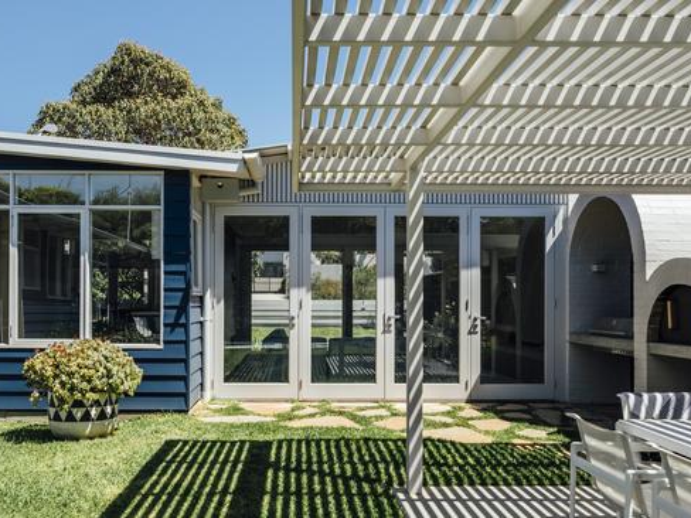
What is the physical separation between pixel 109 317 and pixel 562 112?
514 cm

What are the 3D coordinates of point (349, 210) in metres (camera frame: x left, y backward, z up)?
(-0.04, -9.00, 0.61)

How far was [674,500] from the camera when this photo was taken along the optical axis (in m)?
3.25

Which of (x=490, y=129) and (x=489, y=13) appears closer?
(x=489, y=13)

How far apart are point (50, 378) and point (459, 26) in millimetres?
4955

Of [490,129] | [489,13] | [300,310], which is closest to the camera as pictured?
[489,13]

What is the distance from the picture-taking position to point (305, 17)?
2796 mm

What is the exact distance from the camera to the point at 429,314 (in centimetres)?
910

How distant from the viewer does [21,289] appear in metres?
7.50

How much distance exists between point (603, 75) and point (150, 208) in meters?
5.08

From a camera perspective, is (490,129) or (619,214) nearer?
(490,129)

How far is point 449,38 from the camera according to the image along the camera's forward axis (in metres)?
3.01

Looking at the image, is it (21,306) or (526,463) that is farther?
(21,306)

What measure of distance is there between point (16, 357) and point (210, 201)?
2844mm

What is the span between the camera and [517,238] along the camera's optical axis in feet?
30.3

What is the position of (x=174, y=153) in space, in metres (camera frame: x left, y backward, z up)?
(1.76, -7.37, 1.09)

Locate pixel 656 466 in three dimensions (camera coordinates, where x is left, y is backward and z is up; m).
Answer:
(-1.80, -4.30, -1.20)

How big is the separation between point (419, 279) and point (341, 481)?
5.08ft

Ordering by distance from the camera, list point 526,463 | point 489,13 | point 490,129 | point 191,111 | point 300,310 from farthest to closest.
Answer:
point 191,111, point 300,310, point 526,463, point 490,129, point 489,13

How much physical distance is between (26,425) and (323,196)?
14.0ft

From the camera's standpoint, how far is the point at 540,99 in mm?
4056

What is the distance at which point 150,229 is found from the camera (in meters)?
7.60

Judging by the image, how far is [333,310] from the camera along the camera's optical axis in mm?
8990
